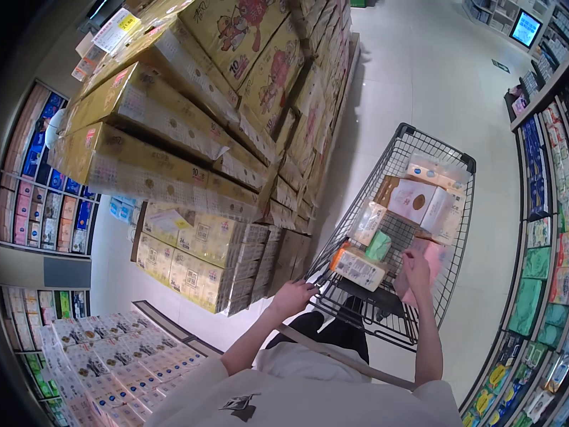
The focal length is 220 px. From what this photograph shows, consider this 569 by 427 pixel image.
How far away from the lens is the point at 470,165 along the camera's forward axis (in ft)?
1.960

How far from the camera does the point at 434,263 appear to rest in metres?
0.636

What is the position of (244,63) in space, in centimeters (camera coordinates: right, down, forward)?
(-10.7, -36.5, 43.6)

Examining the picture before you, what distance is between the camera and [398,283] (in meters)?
0.840

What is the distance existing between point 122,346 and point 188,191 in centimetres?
152.3

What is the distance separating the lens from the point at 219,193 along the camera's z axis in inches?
18.78

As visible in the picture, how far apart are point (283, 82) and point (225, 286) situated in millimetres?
686

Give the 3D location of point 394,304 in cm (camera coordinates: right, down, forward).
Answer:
(40.1, 34.1, 68.6)

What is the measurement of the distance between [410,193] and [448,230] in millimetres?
205

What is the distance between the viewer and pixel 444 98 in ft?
4.402

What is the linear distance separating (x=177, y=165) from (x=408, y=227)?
964 mm

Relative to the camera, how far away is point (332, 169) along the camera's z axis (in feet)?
5.202

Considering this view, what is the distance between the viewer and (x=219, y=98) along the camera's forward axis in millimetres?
374

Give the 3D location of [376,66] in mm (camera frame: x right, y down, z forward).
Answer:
(814, -1389, 1570)

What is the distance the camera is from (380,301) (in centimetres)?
67.2

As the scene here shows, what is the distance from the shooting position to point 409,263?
0.521 m

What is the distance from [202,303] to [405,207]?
0.760 meters
